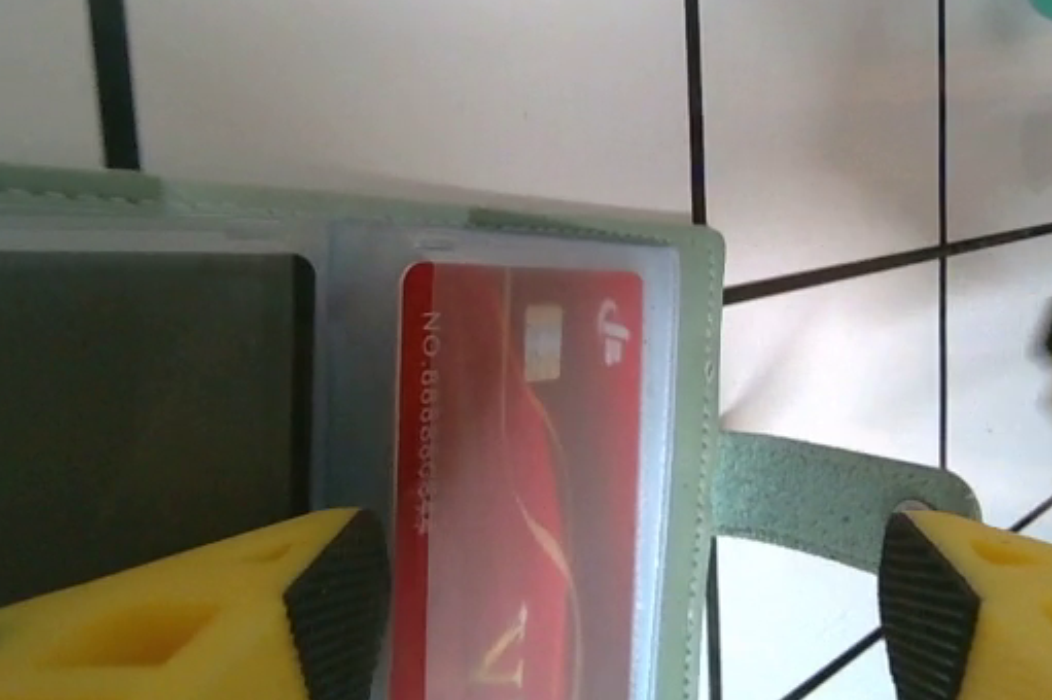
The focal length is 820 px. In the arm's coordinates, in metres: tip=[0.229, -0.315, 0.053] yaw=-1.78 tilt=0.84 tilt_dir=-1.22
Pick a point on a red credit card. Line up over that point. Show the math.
Red credit card: pixel (519, 474)
Going straight down, the gripper lands at: (475, 479)
Gap right in the image ≈ 0.007 m
Gap up in the image ≈ -0.001 m
Image right, in the arm's axes = (cos(yaw), sin(yaw)) = (cos(-1.78), sin(-1.78)) = (-0.208, -0.978)
Image up, in the arm's axes = (-sin(yaw), cos(yaw)) = (0.978, -0.208)
Move = gap right × image right + gap up × image up = 0.007 × (-0.208, -0.978) + (-0.001) × (0.978, -0.208) = (-0.002, -0.007) m
New position = tip + move = (0.229, -0.315) + (-0.002, -0.007) = (0.227, -0.322) m
Length of the move = √((-0.002)² + (-0.007)²) = 0.007 m
Lined up to begin with (within 0.02 m)? 0.007 < 0.02, so yes
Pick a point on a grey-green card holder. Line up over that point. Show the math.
Grey-green card holder: pixel (698, 371)
Going straight down, the gripper lands at: (475, 479)
Gap right in the image ≈ 0.054 m
Gap up in the image ≈ 0.007 m
Image right, in the arm's axes = (cos(yaw), sin(yaw)) = (cos(-1.78), sin(-1.78)) = (-0.208, -0.978)
Image up, in the arm's axes = (-sin(yaw), cos(yaw)) = (0.978, -0.208)
Move = gap right × image right + gap up × image up = 0.054 × (-0.208, -0.978) + 0.007 × (0.978, -0.208) = (-0.004, -0.054) m
New position = tip + move = (0.229, -0.315) + (-0.004, -0.054) = (0.225, -0.369) m
Length of the move = √((-0.004)² + (-0.054)²) = 0.054 m
Lined up to begin with (within 0.02 m)? 0.054 ≥ 0.02, so no
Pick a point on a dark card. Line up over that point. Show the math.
Dark card: pixel (132, 392)
Going straight down, the gripper lands at: (475, 479)
Gap right in the image ≈ -0.043 m
Gap up in the image ≈ 0.019 m
Image right, in the arm's axes = (cos(yaw), sin(yaw)) = (cos(-1.78), sin(-1.78)) = (-0.208, -0.978)
Image up, in the arm's axes = (-sin(yaw), cos(yaw)) = (0.978, -0.208)
Move = gap right × image right + gap up × image up = -0.043 × (-0.208, -0.978) + 0.019 × (0.978, -0.208) = (0.028, 0.038) m
New position = tip + move = (0.229, -0.315) + (0.028, 0.038) = (0.257, -0.277) m
Length of the move = √(0.028² + 0.038²) = 0.047 m
Lined up to begin with (within 0.02 m)? 0.047 ≥ 0.02, so no
